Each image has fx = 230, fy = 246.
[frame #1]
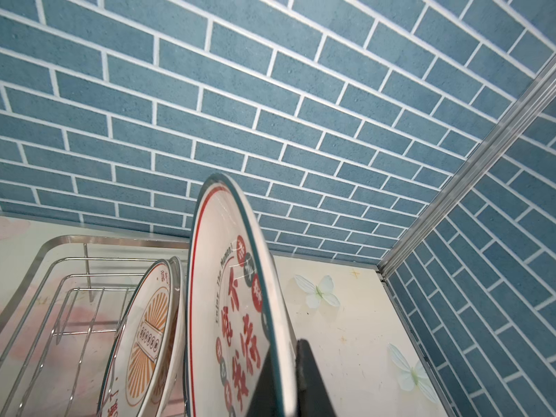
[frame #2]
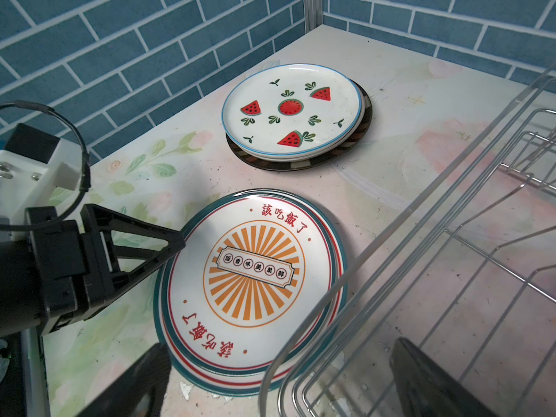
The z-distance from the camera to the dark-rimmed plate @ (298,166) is 12 inches.
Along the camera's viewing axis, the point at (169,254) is 9 inches out.
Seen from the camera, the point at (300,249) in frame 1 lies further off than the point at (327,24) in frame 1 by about 11 inches.
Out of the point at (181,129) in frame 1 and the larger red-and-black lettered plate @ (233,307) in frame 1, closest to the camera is the larger red-and-black lettered plate @ (233,307) in frame 1.
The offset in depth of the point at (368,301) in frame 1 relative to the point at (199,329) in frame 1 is 15 inches.
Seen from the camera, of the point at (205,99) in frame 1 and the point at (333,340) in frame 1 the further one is the point at (333,340) in frame 1.
